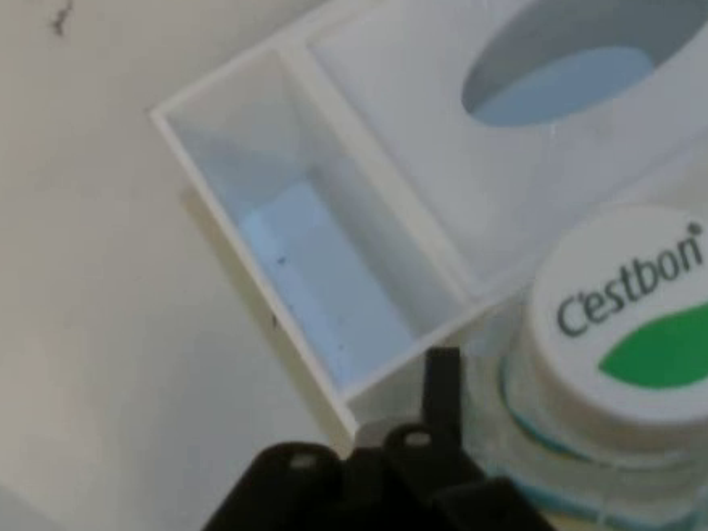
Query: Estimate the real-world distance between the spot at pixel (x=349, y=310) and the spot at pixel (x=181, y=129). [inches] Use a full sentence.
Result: The distance separating the spot at pixel (x=349, y=310) and the spot at pixel (x=181, y=129) is roughly 3.4 inches.
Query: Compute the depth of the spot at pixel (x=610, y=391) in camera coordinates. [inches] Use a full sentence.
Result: The spot at pixel (x=610, y=391) appears at a camera distance of 5.2 inches.
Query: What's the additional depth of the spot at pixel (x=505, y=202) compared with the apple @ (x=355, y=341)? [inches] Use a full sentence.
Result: This image doesn't seem to have an apple in it.
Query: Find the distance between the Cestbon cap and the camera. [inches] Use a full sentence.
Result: The camera sees the Cestbon cap at a depth of 5.4 inches.
